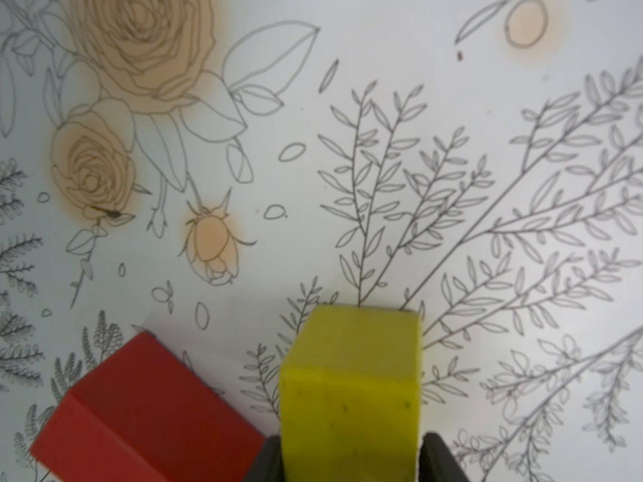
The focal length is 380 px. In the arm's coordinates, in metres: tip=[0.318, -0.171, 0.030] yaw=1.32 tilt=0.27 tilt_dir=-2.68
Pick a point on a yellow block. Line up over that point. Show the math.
Yellow block: pixel (354, 370)
Where the gripper would land: (347, 452)
Gap right in the picture ≈ 0.003 m
Gap up in the picture ≈ 0.029 m
Picture right, in the arm's axes = (cos(yaw), sin(yaw)) = (cos(1.32), sin(1.32)) = (0.248, 0.969)
Picture up, in the arm's axes = (-sin(yaw), cos(yaw)) = (-0.969, 0.248)
Move = gap right * picture right + gap up * picture up = 0.003 * (0.248, 0.969) + 0.029 * (-0.969, 0.248) = (-0.027, 0.010) m
Target = tip + move = (0.318, -0.171) + (-0.027, 0.010) = (0.291, -0.161) m
Distance to move = sqrt((-0.027)^2 + 0.010^2) = 0.029 m
Lined up before the move (within 0.02 m)? 0.029 >= 0.02, so no
